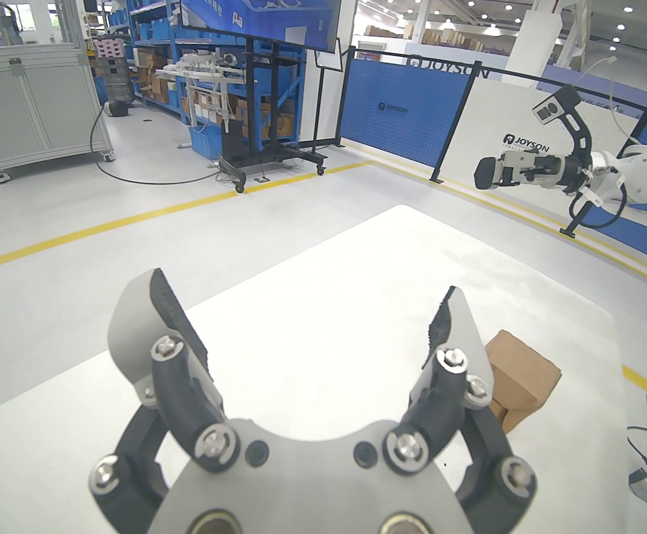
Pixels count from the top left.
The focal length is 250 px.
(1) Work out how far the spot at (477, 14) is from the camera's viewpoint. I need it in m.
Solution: 3.74 m
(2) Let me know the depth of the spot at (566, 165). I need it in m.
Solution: 0.38 m
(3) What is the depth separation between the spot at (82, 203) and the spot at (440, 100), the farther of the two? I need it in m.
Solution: 1.12 m
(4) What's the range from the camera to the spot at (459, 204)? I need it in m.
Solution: 2.62 m
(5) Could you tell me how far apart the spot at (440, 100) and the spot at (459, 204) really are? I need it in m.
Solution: 1.15 m
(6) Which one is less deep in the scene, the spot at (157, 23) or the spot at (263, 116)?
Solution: the spot at (263, 116)
